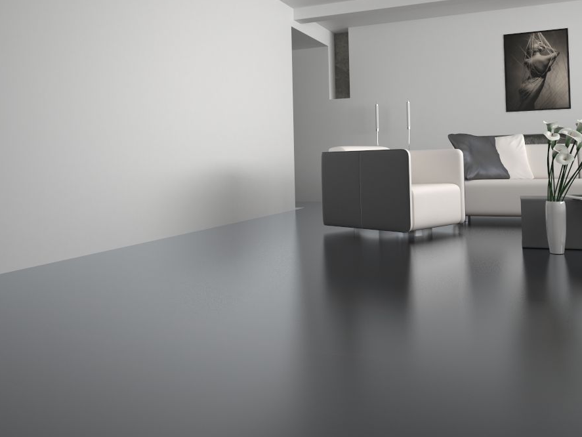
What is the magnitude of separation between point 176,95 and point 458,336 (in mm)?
3411

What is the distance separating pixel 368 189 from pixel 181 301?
232cm

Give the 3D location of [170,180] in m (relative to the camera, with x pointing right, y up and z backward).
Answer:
(-0.98, 0.31, -4.66)

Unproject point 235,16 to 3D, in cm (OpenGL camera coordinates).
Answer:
(-55, 202, -559)

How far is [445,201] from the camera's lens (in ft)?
14.9

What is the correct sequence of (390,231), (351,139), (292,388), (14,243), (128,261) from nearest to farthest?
(292,388), (14,243), (128,261), (390,231), (351,139)

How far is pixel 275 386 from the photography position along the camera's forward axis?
156cm

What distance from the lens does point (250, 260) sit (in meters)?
3.50

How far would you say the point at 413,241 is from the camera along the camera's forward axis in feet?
13.6

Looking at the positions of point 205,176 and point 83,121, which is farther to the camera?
point 205,176

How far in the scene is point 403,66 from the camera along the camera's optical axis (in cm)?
781

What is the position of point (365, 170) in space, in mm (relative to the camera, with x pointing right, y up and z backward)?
(575, 375, -4483)

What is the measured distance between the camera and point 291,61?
6.91 meters

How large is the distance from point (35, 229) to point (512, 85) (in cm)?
610

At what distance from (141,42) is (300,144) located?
4475 millimetres

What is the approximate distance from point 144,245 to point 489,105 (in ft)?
16.9

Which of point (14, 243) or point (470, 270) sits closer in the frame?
point (470, 270)

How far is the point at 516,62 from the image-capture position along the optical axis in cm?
725

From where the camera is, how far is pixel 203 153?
5115 millimetres

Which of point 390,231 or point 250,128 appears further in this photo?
point 250,128

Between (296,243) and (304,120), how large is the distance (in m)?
4.59

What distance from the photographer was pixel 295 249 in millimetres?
3913

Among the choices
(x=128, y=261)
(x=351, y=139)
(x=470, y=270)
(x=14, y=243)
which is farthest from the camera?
(x=351, y=139)
